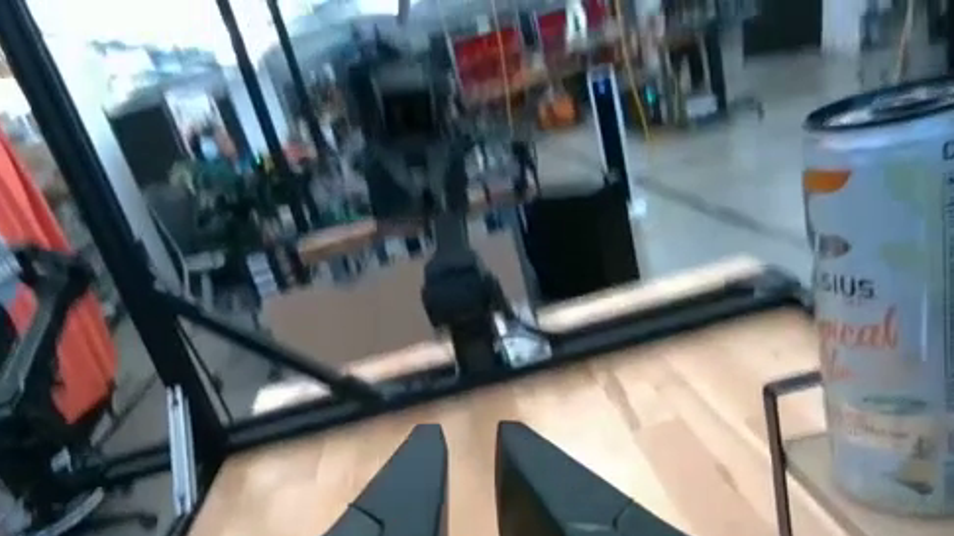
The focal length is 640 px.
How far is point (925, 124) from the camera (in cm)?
19.3
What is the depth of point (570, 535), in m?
0.07
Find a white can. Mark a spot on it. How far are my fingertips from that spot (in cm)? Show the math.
Where the fingertips would meet: at (471, 462), depth ≈ 10.9 cm
White can: at (917, 295), depth ≈ 21.0 cm
Forward = object depth - fingertip depth = 21.0 - 10.9 = 10.1 cm
Right of the fingertips ≈ 15.9 cm
Down from the fingertips ≈ -3.8 cm
Distance = sqrt(forward^2 + right^2 + down^2) = sqrt(10.1^2 + 15.9^2 + (-3.8)^2) = 19.2 cm
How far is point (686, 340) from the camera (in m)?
0.74
